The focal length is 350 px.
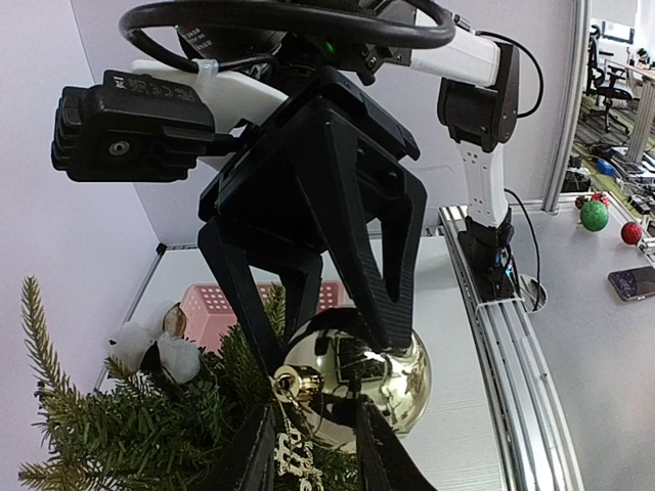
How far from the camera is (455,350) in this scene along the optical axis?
542 millimetres

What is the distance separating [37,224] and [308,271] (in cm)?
56.9

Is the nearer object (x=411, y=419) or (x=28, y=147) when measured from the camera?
(x=411, y=419)

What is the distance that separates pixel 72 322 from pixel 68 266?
4.25 inches

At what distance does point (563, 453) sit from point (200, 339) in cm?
65.3

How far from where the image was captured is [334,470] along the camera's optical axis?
0.187m

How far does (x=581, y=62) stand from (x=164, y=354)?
2.838 ft

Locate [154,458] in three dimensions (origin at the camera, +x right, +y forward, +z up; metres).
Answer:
(-0.085, 0.142, -0.114)

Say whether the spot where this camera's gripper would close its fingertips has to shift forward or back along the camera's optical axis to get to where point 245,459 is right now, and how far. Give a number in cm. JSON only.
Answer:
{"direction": "back", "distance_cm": 3.0}

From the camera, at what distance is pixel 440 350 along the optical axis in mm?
548

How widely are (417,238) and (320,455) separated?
0.151 m

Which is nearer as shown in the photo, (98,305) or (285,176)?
(285,176)

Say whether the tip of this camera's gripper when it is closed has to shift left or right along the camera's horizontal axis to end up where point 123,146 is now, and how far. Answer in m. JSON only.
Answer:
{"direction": "left", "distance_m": 0.062}

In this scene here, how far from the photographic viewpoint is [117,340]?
186mm

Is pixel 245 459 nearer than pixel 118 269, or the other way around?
pixel 245 459

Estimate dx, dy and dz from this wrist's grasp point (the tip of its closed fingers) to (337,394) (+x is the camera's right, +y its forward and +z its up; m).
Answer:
(0.006, 0.010, 0.004)

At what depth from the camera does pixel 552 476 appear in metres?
0.332

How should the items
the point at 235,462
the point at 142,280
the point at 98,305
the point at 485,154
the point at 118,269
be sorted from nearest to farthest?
the point at 235,462
the point at 485,154
the point at 98,305
the point at 118,269
the point at 142,280

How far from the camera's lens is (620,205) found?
29.46 inches

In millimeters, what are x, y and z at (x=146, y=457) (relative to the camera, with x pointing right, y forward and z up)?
(-88, 140, -112)

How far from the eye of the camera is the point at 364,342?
107 mm

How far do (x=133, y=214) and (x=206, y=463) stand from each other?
30.21 inches

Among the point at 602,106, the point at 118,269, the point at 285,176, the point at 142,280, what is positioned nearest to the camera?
the point at 285,176

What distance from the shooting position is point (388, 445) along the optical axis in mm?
69

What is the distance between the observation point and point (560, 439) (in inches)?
14.50

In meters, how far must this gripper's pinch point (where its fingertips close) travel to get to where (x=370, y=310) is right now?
0.037

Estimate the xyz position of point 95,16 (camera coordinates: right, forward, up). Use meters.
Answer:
(-0.459, 0.514, 0.460)
